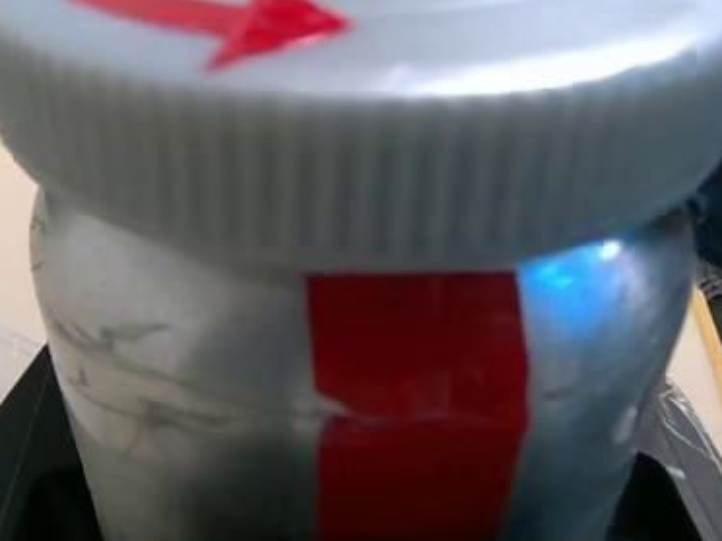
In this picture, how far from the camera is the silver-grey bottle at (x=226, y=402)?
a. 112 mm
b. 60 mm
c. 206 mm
b
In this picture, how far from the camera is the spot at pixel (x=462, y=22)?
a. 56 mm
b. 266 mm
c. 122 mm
a
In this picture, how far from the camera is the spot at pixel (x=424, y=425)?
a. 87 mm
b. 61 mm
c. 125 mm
b
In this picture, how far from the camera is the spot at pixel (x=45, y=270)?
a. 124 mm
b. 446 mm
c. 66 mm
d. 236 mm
c
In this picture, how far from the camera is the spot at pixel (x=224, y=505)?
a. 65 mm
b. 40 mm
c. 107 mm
a
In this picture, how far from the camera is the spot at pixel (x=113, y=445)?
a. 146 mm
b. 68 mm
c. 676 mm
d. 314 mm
b
